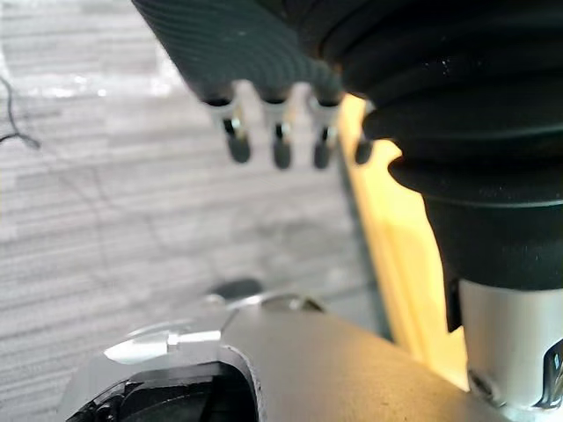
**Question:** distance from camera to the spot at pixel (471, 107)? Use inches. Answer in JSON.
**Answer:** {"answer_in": 2.1}

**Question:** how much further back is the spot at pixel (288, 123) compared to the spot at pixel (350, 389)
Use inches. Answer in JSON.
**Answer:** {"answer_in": 2.1}

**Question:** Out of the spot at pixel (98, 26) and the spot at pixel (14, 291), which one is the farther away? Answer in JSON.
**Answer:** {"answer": "spot at pixel (98, 26)"}

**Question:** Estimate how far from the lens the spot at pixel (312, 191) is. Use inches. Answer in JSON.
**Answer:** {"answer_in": 25.0}

